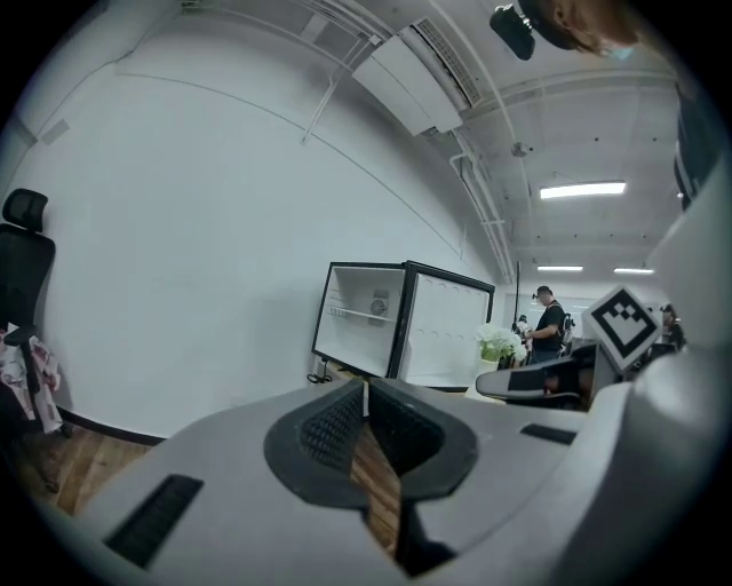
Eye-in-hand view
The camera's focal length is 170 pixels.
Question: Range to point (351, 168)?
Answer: About 1.139 metres

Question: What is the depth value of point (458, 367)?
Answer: About 0.597 metres

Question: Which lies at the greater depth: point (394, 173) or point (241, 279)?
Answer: Point (394, 173)

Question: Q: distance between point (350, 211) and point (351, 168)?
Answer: About 0.356 metres

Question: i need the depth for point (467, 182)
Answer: About 1.650 metres

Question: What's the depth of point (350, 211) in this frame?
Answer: About 1.166 metres

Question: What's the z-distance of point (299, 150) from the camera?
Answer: About 0.878 metres

